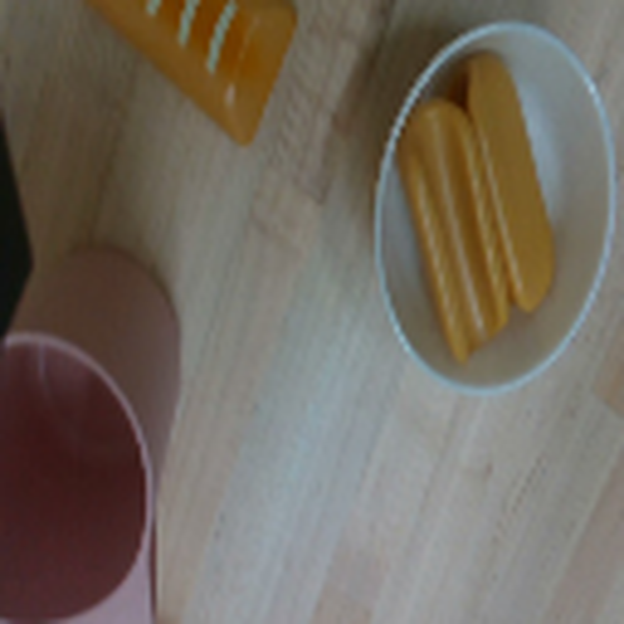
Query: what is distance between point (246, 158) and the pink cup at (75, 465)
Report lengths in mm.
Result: Measured in 3D, the distance from point (246, 158) to the pink cup at (75, 465) is 137 mm.
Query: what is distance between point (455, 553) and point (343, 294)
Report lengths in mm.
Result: Measured in 3D, the distance from point (455, 553) to point (343, 294) is 127 mm.
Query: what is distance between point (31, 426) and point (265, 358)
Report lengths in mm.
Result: Measured in 3D, the distance from point (31, 426) to point (265, 358) is 111 mm.
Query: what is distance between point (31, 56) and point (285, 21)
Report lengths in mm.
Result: Measured in 3D, the distance from point (31, 56) to point (285, 21) is 116 mm.
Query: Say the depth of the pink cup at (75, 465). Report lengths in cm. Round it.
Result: The camera sees the pink cup at (75, 465) at a depth of 29 cm.
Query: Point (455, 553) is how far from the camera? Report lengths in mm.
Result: The camera is separated from point (455, 553) by 333 mm.
